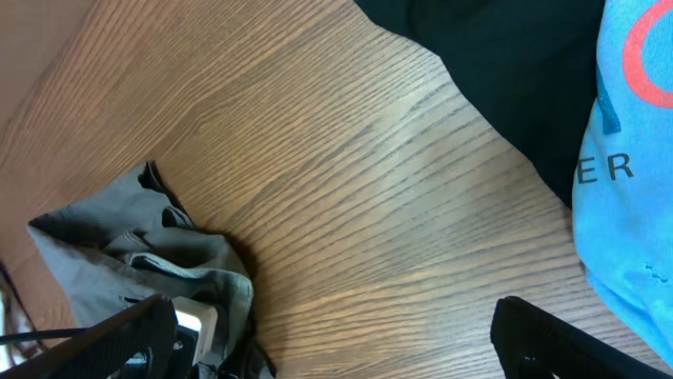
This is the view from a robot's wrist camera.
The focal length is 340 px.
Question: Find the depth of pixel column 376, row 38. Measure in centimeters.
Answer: 25.1 cm

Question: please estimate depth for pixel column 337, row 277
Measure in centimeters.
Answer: 31.2 cm

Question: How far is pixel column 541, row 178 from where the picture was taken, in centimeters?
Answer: 22.9 cm

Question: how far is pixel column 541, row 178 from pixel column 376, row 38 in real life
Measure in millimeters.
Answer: 152 mm

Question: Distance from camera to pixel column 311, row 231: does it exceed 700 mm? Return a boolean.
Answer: False

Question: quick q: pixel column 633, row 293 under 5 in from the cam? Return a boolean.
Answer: False

